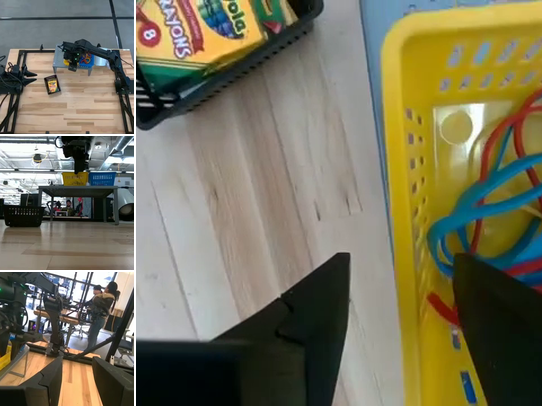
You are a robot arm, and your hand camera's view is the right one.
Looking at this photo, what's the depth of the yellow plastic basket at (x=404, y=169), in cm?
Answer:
around 9.3 centimeters
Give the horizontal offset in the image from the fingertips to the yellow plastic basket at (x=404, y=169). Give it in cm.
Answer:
left: 0.2 centimeters
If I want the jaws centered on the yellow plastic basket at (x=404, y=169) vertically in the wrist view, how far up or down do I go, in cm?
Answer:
up: 3.1 centimeters
